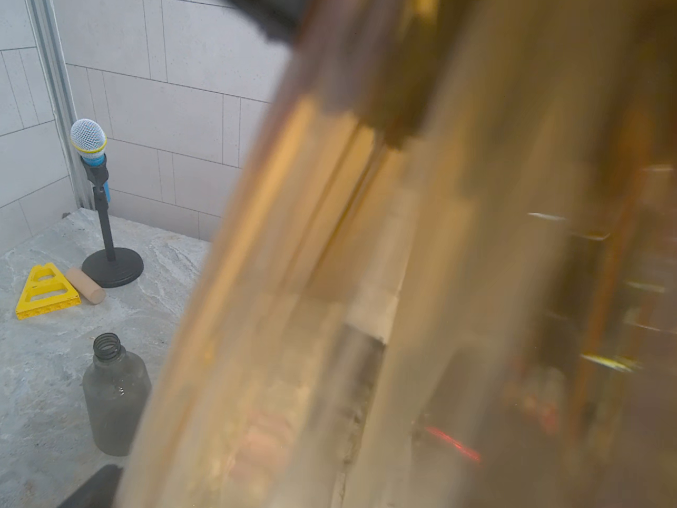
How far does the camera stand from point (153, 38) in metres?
0.631

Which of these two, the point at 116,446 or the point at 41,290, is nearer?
the point at 116,446

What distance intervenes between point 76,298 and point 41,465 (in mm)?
273

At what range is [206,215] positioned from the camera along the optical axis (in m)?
0.785

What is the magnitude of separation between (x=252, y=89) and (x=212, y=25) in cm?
11.6

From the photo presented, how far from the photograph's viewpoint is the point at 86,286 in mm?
567

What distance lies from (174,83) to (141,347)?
18.51 inches

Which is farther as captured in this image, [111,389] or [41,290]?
[41,290]

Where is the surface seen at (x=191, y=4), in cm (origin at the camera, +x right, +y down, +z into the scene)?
(-25.7, -40.1, 60.0)

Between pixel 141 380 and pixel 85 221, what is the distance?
1.735ft

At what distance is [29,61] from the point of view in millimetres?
609

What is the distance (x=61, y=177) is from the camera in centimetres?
72.9

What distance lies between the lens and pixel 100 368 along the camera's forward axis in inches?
13.96

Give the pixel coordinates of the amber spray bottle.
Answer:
(452, 298)

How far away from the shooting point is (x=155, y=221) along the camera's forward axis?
0.814m

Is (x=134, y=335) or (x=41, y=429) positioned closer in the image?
(x=41, y=429)

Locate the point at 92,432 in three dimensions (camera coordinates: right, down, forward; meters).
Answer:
(-0.299, 0.204, 0.381)

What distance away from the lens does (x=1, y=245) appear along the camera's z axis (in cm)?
62.2
